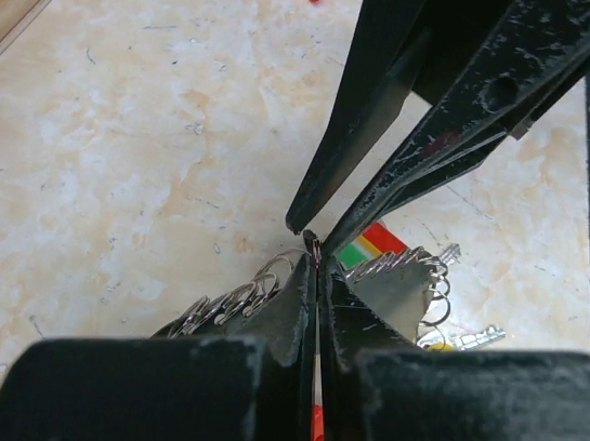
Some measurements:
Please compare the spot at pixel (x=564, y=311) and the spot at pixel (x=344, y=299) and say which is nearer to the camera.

Between the spot at pixel (x=564, y=311) and the spot at pixel (x=344, y=299), the one that comes first in depth is the spot at pixel (x=344, y=299).

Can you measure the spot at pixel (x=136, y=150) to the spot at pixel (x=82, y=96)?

A string stretched from the spot at pixel (x=136, y=150) to the spot at pixel (x=82, y=96) would measure 2 inches.

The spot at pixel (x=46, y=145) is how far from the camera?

Looking through the camera, the spot at pixel (x=46, y=145) is about 10 inches away.

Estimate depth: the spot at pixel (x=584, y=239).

As far as I can tell, the spot at pixel (x=584, y=239) is 10 inches from the camera.

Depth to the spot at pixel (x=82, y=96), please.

The camera sees the spot at pixel (x=82, y=96) at a depth of 11 inches.

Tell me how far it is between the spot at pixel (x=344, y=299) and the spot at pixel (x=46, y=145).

The actual distance between the spot at pixel (x=344, y=299) and the spot at pixel (x=46, y=145) is close to 9 inches.

